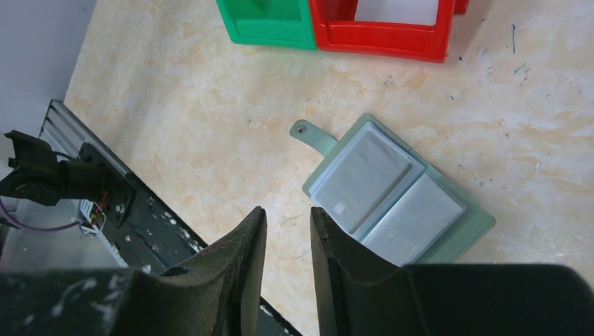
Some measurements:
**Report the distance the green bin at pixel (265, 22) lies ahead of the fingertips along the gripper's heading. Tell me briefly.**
About 24.3 cm.

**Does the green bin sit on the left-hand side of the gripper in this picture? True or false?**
True

